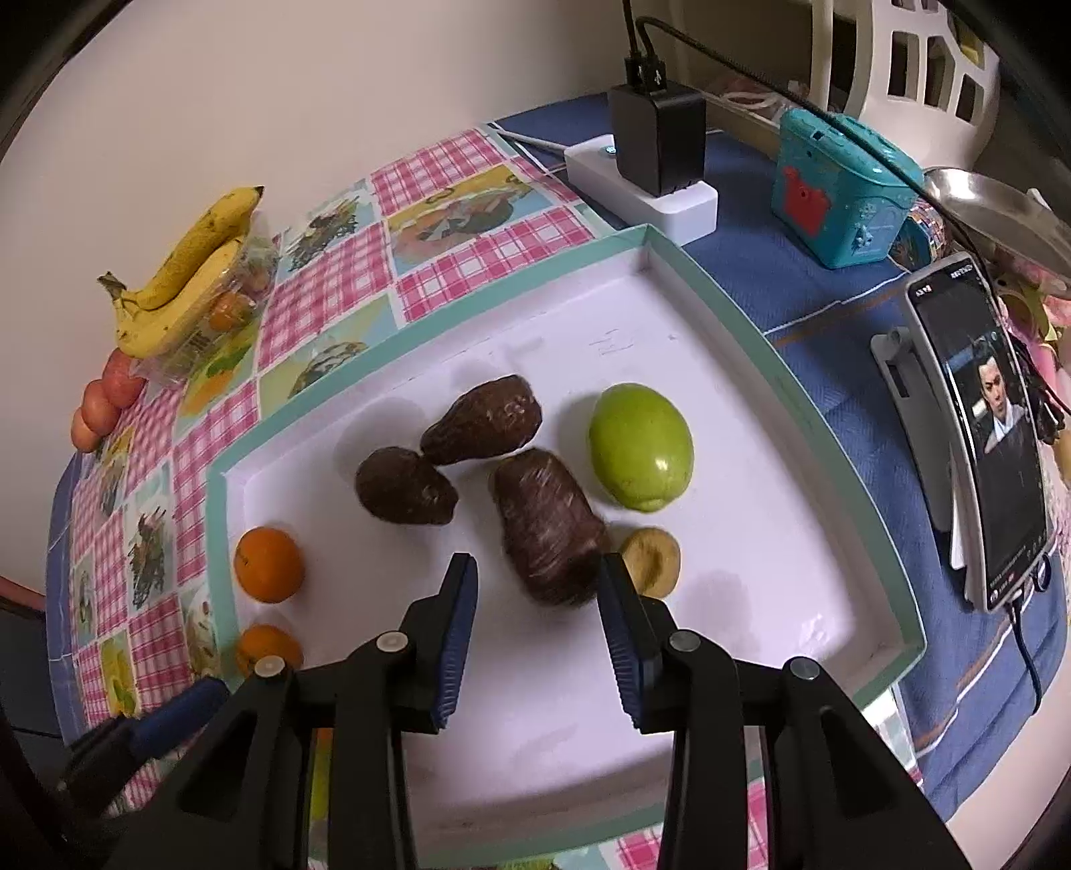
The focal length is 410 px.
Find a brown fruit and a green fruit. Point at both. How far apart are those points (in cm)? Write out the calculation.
Brown fruit: at (552, 533), depth ≈ 12.1 cm
Green fruit: at (637, 436), depth ≈ 13.1 cm
Difference in the image plane ≈ 4.1 cm
Depth difference = 13.1 - 12.1 = 1.0 cm
Straight-line distance = √(difference in the image plane² + depth difference²) = √(4.1² + 1.0²) = 4.2 cm
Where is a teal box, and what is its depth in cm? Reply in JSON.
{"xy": [835, 195], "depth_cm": 14.0}
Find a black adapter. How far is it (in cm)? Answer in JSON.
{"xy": [660, 128], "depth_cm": 14.6}
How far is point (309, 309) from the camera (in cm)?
25.3
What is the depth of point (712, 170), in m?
0.234
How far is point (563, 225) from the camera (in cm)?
21.9
